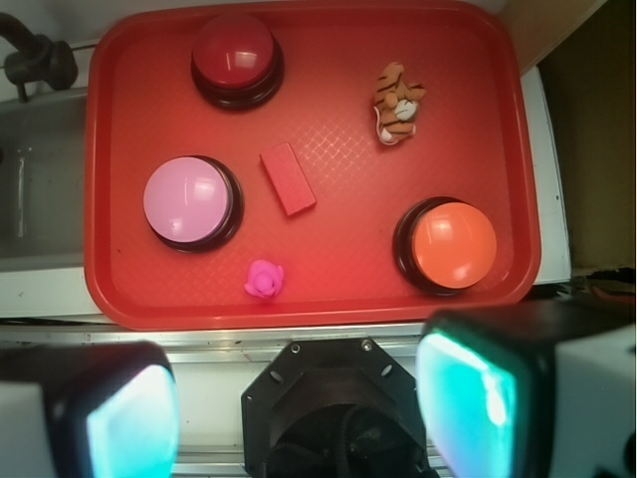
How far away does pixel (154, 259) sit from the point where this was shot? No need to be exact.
about 297 millimetres
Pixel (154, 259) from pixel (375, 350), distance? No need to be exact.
about 211 millimetres
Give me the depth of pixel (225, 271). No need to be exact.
about 296 millimetres
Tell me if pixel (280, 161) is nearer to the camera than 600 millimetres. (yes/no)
yes
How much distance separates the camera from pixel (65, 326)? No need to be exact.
about 305 millimetres
